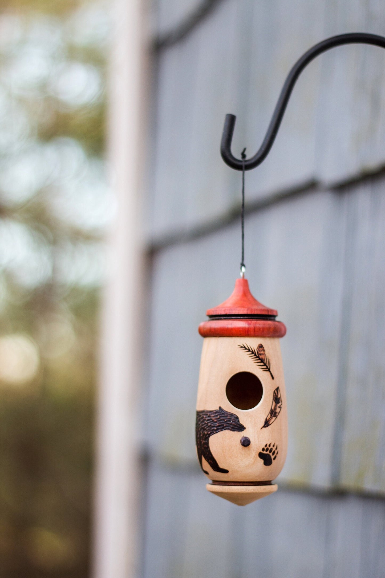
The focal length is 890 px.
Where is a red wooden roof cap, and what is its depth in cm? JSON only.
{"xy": [242, 317], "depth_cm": 59.5}
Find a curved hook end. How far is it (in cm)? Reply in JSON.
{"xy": [228, 143], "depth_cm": 58.8}
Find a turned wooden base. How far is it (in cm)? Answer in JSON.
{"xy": [242, 492], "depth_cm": 58.4}
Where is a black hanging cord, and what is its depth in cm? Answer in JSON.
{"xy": [243, 214], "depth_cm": 59.8}
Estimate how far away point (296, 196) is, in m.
0.806
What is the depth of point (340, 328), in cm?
73.2
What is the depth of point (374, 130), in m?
0.702
